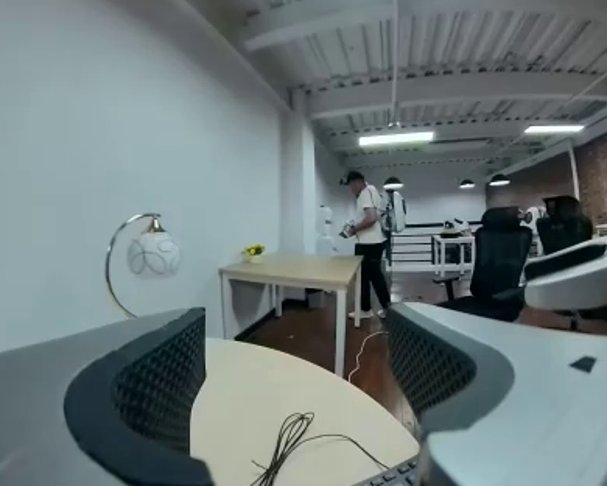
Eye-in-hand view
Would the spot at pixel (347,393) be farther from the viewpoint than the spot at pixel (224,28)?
No
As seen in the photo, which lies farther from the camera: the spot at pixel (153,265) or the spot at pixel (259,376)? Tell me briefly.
The spot at pixel (259,376) is the more distant one.
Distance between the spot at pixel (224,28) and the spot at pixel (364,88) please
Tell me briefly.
Around 6.9 ft.
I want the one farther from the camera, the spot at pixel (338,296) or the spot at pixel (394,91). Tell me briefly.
That's the spot at pixel (394,91).
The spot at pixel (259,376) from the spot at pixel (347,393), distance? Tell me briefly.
About 0.7 ft apart.
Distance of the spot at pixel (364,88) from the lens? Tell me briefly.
Close to 8.8 ft.
